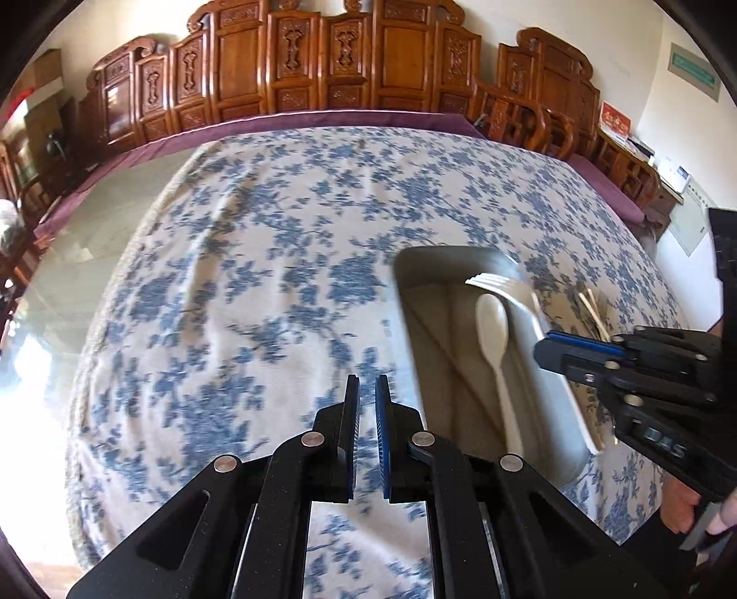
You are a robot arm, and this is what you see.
[INFO] depth to pixel [205, 367]: 8.5 inches.
[INFO] pixel [149, 173] z distance from camera: 17.0 inches.
[INFO] direct distance pixel [277, 253]–pixel [247, 193]: 5.9 inches.
[INFO] pixel [446, 305] depth: 10.5 inches.
[INFO] pixel [247, 193] observed depth: 14.3 inches.
[INFO] sensor-to-pixel [422, 447] distance: 3.0 inches.
[INFO] camera-to-pixel [277, 253] distance: 11.6 inches.
[INFO] pixel [435, 181] z-depth: 16.0 inches.
